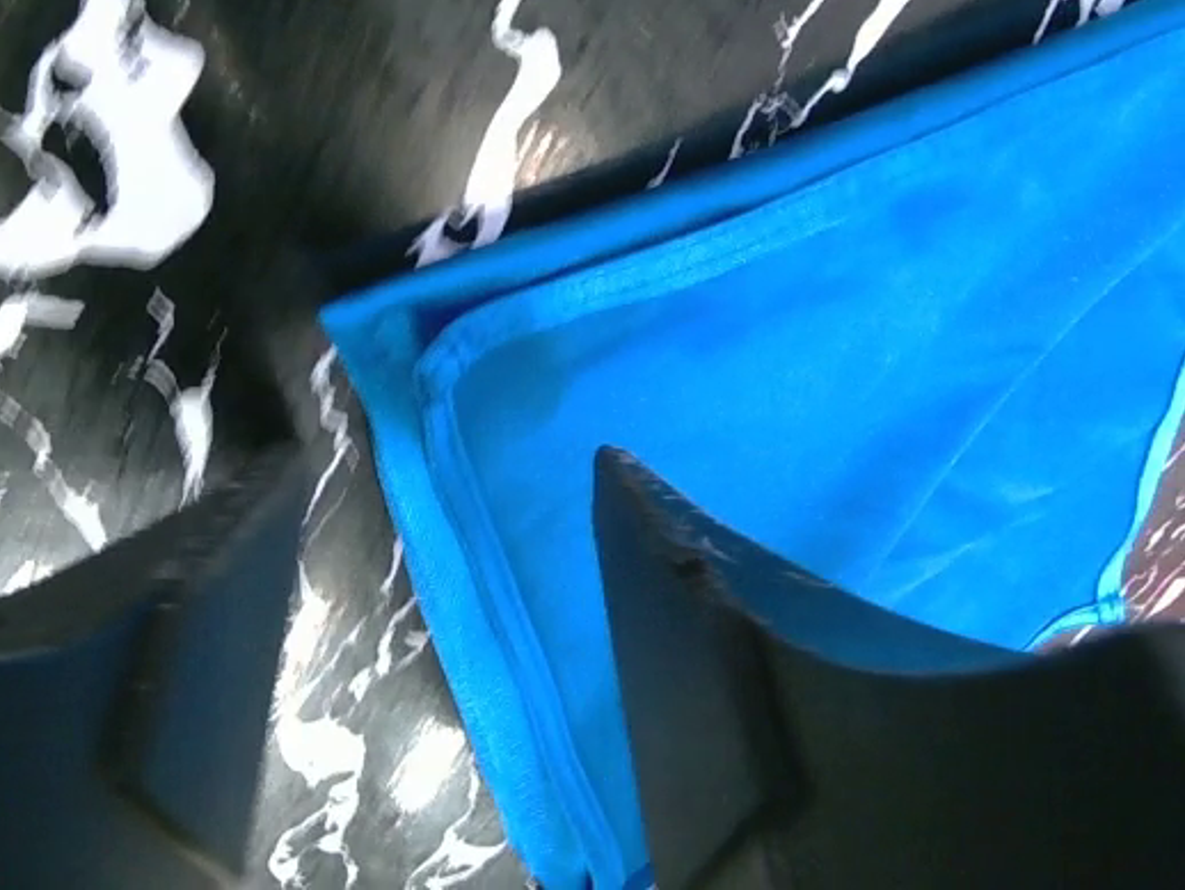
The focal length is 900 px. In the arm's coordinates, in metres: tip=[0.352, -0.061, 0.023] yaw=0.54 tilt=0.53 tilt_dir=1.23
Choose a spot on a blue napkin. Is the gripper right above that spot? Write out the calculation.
Blue napkin: pixel (893, 339)
Going straight down, the gripper lands at: (437, 447)
Gap right in the picture ≈ 0.109 m
Gap up in the picture ≈ -0.003 m
Picture right, in the arm's axes = (cos(yaw), sin(yaw)) = (cos(0.54), sin(0.54)) = (0.858, 0.514)
Picture up, in the arm's axes = (-sin(yaw), cos(yaw)) = (-0.514, 0.858)
Move = gap right · picture right + gap up · picture up = 0.109 · (0.858, 0.514) + (-0.003) · (-0.514, 0.858) = (0.095, 0.053) m
Target = tip + move = (0.352, -0.061) + (0.095, 0.053) = (0.447, -0.008) m
Length of the move = √(0.095² + 0.053²) = 0.109 m
Lined up (within 0.02 m)? 0.109 ≥ 0.02, so no
